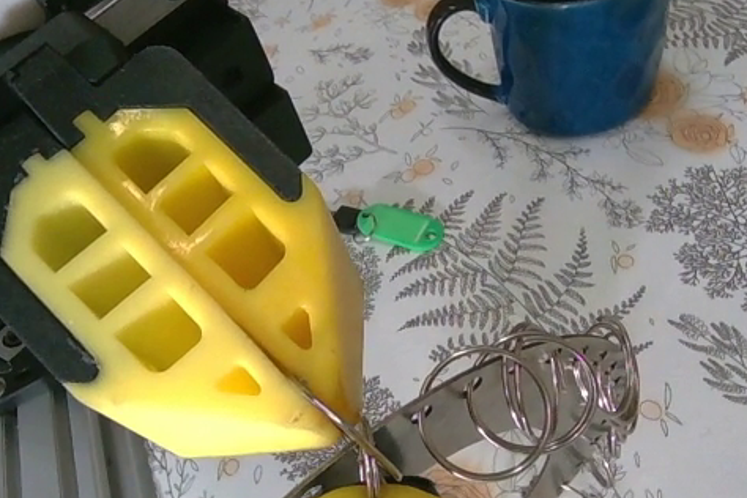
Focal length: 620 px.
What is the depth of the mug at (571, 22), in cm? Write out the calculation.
Real span: about 11.2 cm
Endpoints: (427, 22), (665, 22)
Apparent span = 665 - 427 = 238 px
Distance = focal length * real span / apparent span = 620 * 11.2 / 238 = 29.2 cm
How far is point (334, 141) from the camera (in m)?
0.390
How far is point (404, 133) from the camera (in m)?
0.376
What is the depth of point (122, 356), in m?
0.094
